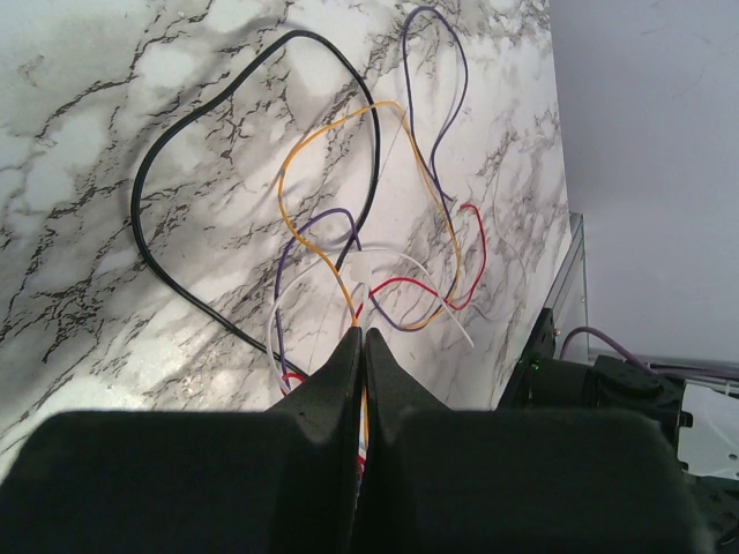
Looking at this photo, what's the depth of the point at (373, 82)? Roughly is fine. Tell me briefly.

Close to 10 in.

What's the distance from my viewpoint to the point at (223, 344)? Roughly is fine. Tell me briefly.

7 in from the camera.

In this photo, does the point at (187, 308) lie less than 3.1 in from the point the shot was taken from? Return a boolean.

false

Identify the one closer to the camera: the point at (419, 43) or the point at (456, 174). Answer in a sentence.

It looks like the point at (419, 43) is nearer.

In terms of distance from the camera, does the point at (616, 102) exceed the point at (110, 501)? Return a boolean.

true

